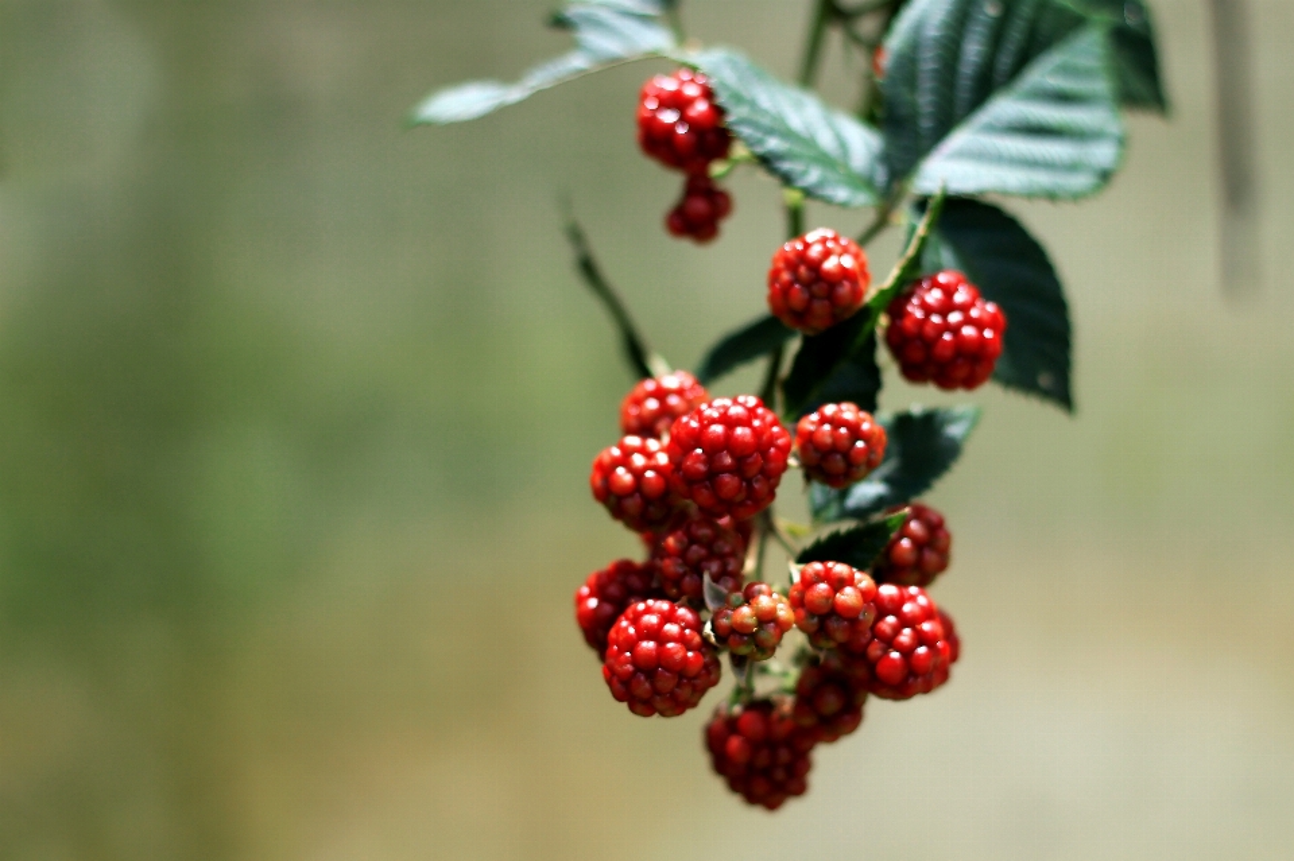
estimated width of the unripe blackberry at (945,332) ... 0.014 metres.
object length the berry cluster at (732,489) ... 0.080 metres.
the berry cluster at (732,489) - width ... 0.038 metres.
